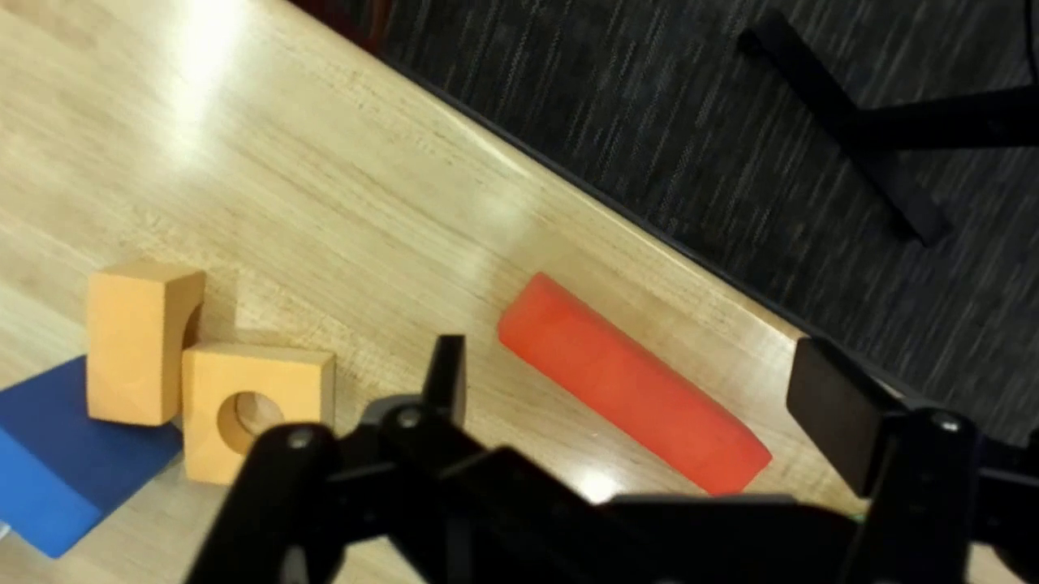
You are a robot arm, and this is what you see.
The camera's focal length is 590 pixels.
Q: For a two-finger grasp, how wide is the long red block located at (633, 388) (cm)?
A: 4.2 centimeters
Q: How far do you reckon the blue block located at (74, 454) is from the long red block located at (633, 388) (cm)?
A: 27.1 centimeters
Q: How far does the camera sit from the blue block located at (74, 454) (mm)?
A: 283 millimeters
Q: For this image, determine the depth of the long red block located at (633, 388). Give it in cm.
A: 30.0 centimeters
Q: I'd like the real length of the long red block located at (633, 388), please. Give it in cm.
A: 15.4 centimeters
